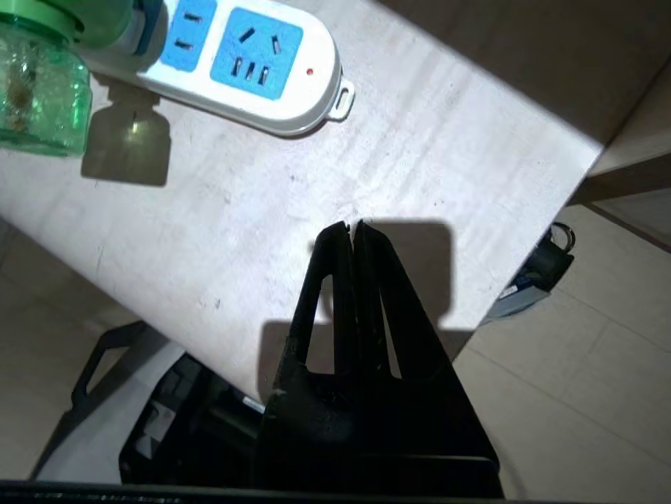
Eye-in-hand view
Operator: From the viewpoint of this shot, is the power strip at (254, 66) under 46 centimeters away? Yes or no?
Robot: yes
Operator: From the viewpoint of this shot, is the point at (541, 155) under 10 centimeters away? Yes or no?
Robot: no
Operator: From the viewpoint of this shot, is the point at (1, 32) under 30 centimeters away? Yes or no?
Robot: yes
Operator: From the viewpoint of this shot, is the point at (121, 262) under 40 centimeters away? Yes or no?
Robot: yes
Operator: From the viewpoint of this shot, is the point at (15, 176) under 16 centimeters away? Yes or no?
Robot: no
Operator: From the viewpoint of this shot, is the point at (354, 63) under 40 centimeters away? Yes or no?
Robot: yes
